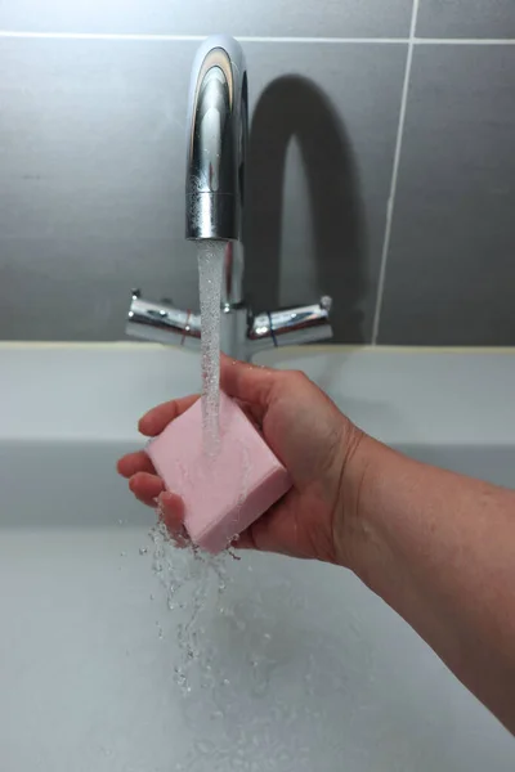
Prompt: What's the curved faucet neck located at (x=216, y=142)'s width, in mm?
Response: Around 28 millimetres.

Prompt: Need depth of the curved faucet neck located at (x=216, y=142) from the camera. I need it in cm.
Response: Around 48.6 centimetres.

